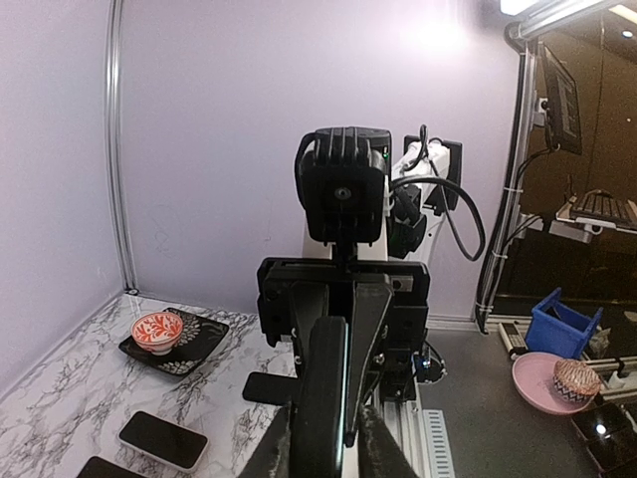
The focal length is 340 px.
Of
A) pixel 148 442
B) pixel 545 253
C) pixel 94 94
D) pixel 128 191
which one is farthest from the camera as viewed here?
pixel 545 253

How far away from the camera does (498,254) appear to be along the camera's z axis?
0.748 metres

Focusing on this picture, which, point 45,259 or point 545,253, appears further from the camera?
point 545,253

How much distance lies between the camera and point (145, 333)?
24.99 inches

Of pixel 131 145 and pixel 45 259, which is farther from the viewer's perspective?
pixel 131 145

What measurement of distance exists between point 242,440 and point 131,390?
0.244 metres

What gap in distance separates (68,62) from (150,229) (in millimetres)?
510

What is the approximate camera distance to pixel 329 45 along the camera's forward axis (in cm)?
65.4

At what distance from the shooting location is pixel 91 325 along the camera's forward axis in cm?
68.6

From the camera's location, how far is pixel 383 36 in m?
0.632

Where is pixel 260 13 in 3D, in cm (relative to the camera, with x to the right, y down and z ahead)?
(-14.9, -53.6, 64.0)

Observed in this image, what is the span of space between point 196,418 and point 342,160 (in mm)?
537

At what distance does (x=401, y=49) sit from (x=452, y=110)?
6.91 inches

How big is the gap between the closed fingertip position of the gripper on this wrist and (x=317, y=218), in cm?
10.0

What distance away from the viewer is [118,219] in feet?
2.754

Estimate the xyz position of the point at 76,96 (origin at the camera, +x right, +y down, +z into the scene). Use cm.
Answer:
(-60.4, -36.3, 60.6)

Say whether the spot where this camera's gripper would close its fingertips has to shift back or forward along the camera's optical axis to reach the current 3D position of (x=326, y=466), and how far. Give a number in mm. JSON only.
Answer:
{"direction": "back", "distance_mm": 26}

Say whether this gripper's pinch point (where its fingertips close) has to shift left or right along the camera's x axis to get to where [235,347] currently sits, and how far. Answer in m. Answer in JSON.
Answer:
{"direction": "left", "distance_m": 0.195}

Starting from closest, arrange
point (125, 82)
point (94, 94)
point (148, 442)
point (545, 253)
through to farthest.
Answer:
1. point (148, 442)
2. point (94, 94)
3. point (125, 82)
4. point (545, 253)

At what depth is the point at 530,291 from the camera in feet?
8.385

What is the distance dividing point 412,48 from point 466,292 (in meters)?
0.612

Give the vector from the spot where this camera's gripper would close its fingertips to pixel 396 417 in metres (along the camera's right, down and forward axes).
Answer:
(0.125, 0.249, 0.436)

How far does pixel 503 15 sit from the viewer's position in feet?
1.868

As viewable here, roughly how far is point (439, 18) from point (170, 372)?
3.034 feet

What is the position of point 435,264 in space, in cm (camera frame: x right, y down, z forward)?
(27.6, 4.7, 80.7)

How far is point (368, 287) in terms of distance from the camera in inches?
6.89

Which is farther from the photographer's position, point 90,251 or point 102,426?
point 90,251
